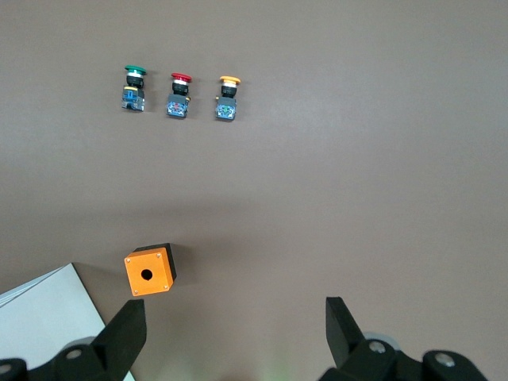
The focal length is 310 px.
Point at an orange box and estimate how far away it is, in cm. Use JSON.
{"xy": [148, 265], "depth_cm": 58.1}
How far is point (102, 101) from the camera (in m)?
0.597
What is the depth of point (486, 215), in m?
0.643
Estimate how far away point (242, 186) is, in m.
0.625
